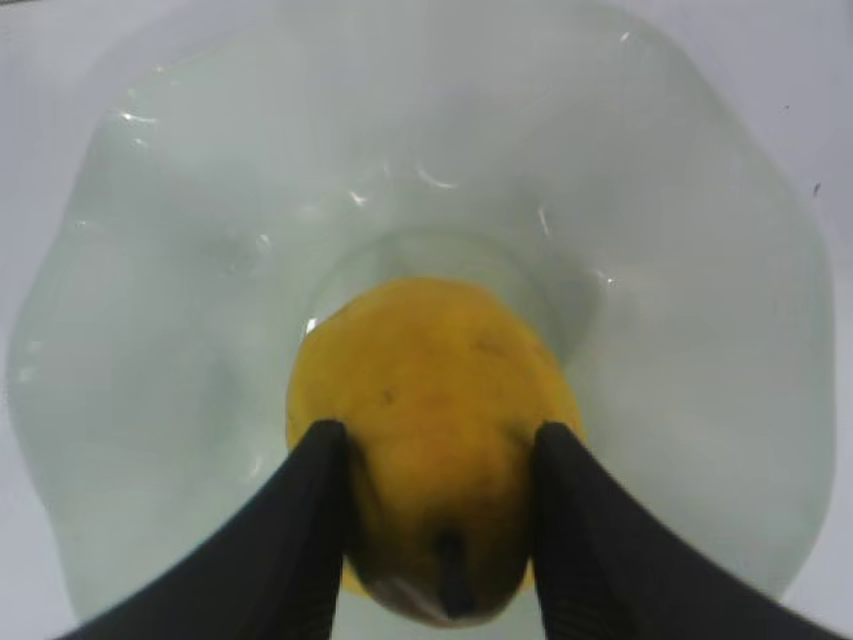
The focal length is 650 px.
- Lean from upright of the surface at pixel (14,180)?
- 90°
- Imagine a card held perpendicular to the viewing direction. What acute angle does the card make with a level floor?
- 4°
